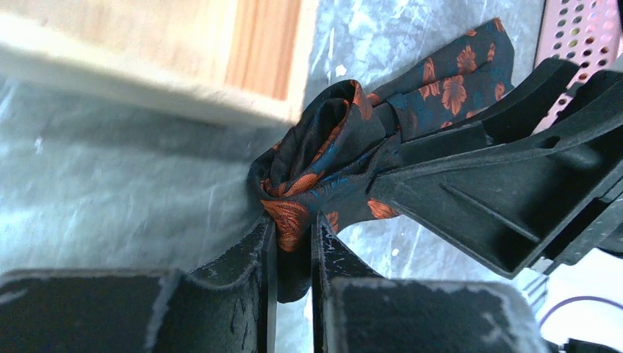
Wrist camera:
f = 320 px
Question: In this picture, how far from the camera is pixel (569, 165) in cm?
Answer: 13.6

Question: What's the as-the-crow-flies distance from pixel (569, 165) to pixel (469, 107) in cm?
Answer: 14.6

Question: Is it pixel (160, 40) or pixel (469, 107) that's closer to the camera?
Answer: pixel (160, 40)

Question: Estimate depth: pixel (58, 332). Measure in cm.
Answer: 3.1

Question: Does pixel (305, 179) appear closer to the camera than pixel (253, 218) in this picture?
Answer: yes

